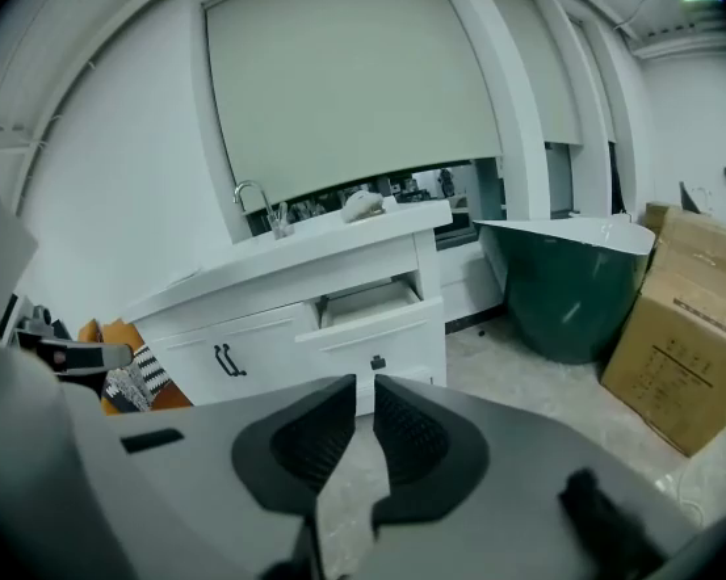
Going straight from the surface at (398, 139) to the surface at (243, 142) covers 0.85m.
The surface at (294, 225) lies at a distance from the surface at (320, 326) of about 0.58m.
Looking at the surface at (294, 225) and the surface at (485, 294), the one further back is the surface at (485, 294).
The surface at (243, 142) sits 0.82m from the camera.
